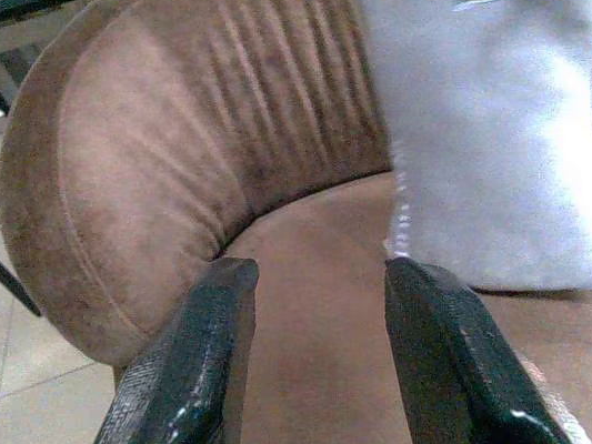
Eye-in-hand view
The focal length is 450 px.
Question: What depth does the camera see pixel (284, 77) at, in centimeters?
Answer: 63.4 centimeters

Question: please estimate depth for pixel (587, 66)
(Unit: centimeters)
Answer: 47.1 centimeters

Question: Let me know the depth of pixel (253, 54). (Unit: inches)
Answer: 24.2 inches

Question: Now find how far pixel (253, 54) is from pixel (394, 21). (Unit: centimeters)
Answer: 20.9 centimeters

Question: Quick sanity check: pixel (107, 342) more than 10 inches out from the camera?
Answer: yes

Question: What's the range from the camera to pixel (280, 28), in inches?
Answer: 24.3 inches

